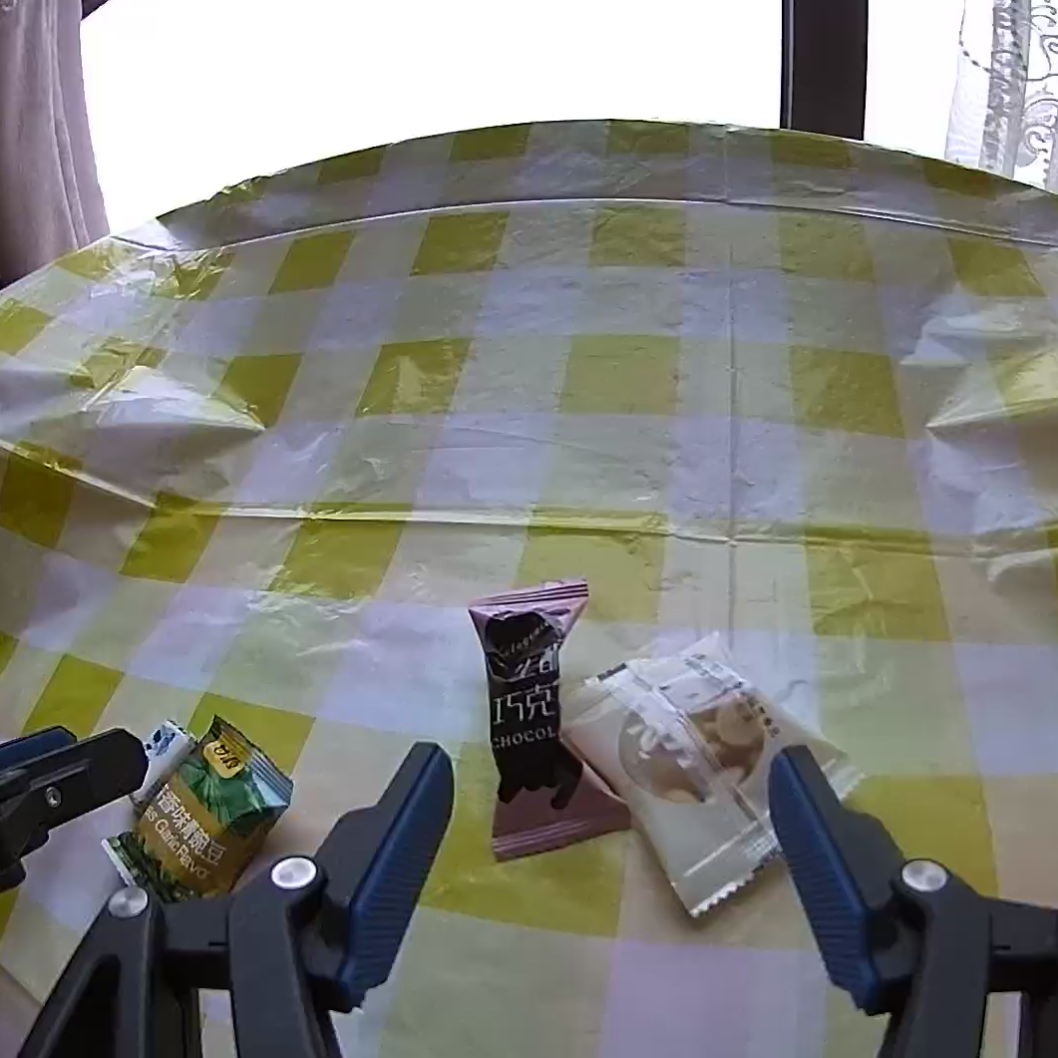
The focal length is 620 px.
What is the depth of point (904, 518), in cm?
24.0
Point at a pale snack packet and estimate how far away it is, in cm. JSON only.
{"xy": [683, 738], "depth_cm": 16.7}
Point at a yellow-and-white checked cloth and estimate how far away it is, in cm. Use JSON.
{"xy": [1021, 499], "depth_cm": 22.8}
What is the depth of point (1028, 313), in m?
0.265
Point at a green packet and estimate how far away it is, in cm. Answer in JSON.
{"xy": [206, 819], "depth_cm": 15.0}
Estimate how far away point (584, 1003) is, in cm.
13.1
